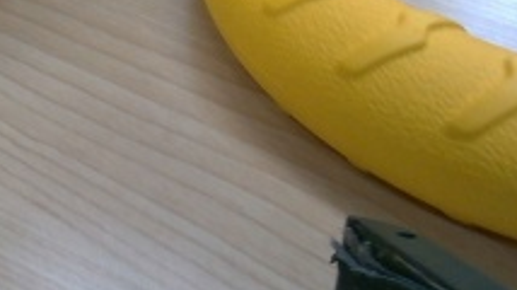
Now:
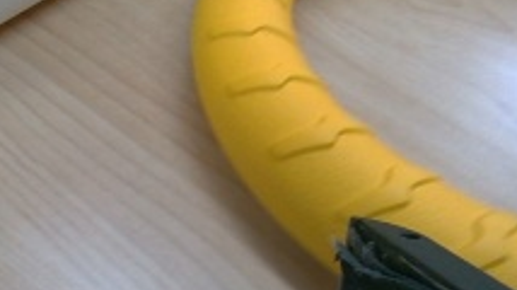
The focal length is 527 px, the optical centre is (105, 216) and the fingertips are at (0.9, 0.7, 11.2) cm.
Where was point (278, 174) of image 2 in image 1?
[354, 94]
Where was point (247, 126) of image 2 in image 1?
[303, 46]
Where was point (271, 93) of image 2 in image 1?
out of view
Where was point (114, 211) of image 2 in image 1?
[147, 182]
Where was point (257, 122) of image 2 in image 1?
[315, 37]
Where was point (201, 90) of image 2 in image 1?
[222, 28]
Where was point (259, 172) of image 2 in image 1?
[326, 98]
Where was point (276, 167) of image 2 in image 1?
[352, 86]
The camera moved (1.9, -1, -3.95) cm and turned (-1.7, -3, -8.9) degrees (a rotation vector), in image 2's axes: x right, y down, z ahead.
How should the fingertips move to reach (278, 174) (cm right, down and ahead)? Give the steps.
Same point in image 1: (354, 94)
Lens distortion: small
With the camera's turn undone = (354, 94) rotated by (1.7, 3, 8.9) degrees = (408, 118)
Parallax in x = 408 − 278 = 130 px
Pixels from centre = 408 − 105 = 303 px
Depth = (focal length × move right − pixels from centre × move ahead) / parallax = (527 × 1.9 − 303 × (-3.95)) / 130 = (1001.3 − (-1196.85)) / 130 = 2198.15 / 130 = 16.9 cm
Right of the camera = (x − centre x) × depth / focal length = (278 − 105) × 16.9 / 527 = 5.5 cm
Down from the camera = (y − centre y) × depth / focal length = (174 − 216) × 16.9 / 527 = -1.3 cm
Offset = (right, down, depth) − fingertips = (5.5, -1.3, 16.9) − (0.9, 0.7, 11.2) = (4.6, -2.0, 5.7) cm
Between the fingers? no
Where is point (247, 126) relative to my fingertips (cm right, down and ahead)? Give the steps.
Same point in image 1: (303, 46)
Lens distortion: small
With the camera's turn undone = (303, 46) rotated by (1.7, 3, 8.9) degrees = (363, 61)
Parallax in x = 363 − 247 = 116 px
Pixels from centre = 363 − 105 = 258 px
Depth = (focal length × move right − pixels from centre × move ahead) / parallax = (527 × 1.9 − 258 × (-3.95)) / 116 = (1001.3 − (-1019.1)) / 116 = 2020.4 / 116 = 17.4 cm
Right of the camera = (x − centre x) × depth / focal length = (247 − 105) × 17.4 / 527 = 4.7 cm
Down from the camera = (y − centre y) × depth / focal length = (126 − 216) × 17.4 / 527 = -3.0 cm
Offset = (right, down, depth) − fingertips = (4.7, -3.0, 17.4) − (0.9, 0.7, 11.2) = (3.8, -3.7, 6.2) cm
Between the fingers? no
